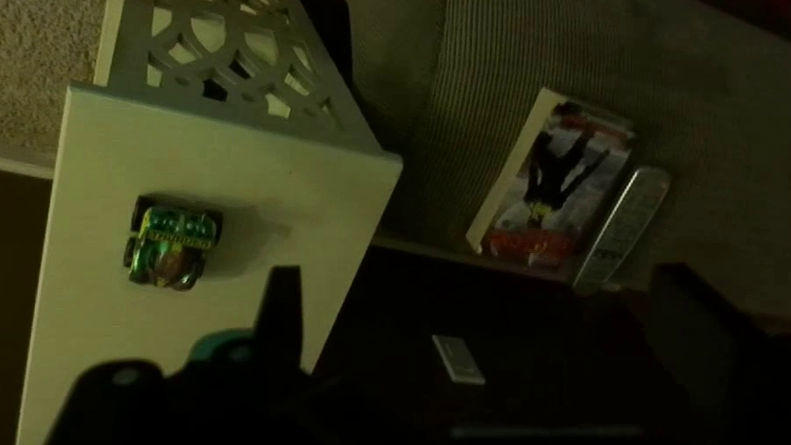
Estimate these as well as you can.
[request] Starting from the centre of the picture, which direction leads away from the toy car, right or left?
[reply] right
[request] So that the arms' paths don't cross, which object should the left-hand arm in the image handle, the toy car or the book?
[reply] the toy car
